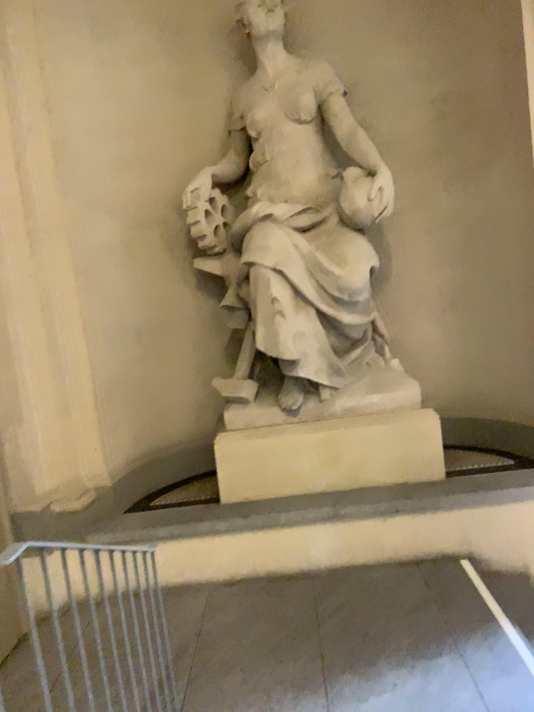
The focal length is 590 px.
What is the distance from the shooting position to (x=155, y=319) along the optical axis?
4816 mm

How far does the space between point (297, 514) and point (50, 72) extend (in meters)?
3.39

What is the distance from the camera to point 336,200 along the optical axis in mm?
4172

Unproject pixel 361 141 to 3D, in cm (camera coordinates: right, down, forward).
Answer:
(65, -147, 412)

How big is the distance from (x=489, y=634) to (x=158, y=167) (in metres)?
4.04

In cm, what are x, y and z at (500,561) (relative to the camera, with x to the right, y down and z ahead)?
(156, 140, 400)

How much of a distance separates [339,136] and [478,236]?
1.29m

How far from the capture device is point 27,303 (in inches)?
155

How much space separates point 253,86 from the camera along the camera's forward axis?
4.48 m

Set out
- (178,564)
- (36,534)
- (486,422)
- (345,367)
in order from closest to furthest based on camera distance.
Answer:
(36,534), (178,564), (345,367), (486,422)

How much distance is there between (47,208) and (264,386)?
6.34 feet

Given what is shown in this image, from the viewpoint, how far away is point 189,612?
3697 mm

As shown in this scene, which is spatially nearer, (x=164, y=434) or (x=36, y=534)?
(x=36, y=534)

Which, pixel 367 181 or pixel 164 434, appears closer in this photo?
pixel 367 181

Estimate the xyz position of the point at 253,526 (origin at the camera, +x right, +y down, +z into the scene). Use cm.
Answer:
(-10, 111, 384)

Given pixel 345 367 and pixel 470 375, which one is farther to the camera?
pixel 470 375

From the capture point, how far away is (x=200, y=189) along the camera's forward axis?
4379 mm

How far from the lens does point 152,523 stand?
399 centimetres

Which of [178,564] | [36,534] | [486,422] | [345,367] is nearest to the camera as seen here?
[36,534]

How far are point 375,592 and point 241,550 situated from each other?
91 centimetres

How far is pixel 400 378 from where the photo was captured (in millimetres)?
4309

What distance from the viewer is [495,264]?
445 centimetres

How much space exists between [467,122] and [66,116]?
9.36 feet
